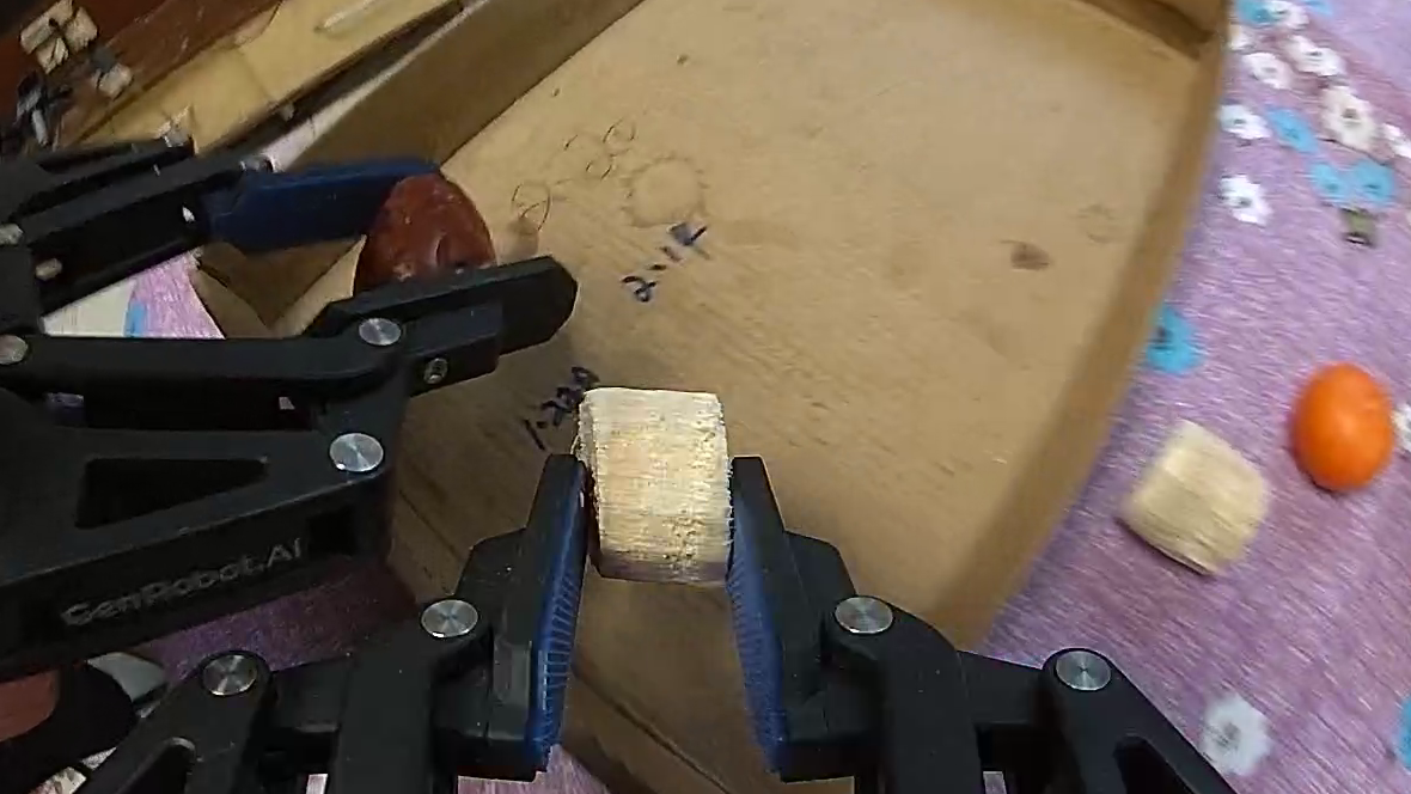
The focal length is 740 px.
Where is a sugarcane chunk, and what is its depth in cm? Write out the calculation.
Pixel: (657, 500)
Edge pixels: (591, 487), (731, 487)
Size in the image = 731 - 591 = 140 px
Real size ~ 2.1 cm
Distance = focal length * real size / size in the image = 740 * 2.1 / 140 = 11.1 cm
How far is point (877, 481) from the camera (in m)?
0.157
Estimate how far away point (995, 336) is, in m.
0.172
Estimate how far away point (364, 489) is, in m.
0.085
